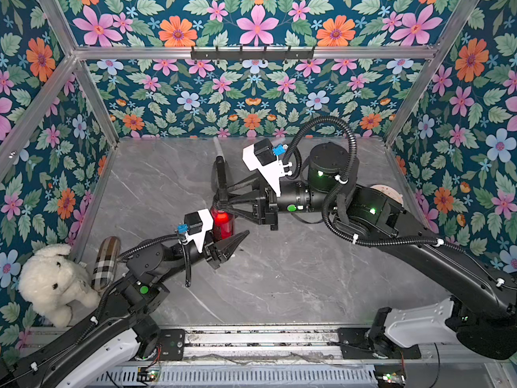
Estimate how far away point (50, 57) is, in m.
0.869
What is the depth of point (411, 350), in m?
0.736
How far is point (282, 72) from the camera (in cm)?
103.2
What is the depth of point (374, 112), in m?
1.166
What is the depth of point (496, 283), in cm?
40.1
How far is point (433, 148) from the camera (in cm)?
100.6
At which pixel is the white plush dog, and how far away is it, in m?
(51, 282), 0.677 m
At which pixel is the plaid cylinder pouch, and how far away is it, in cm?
(103, 276), 83.5 cm
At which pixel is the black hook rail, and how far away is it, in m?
(216, 55), 0.930 m
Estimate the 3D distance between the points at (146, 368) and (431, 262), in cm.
70.6
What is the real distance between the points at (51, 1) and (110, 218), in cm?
67.9
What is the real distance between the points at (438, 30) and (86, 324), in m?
1.210
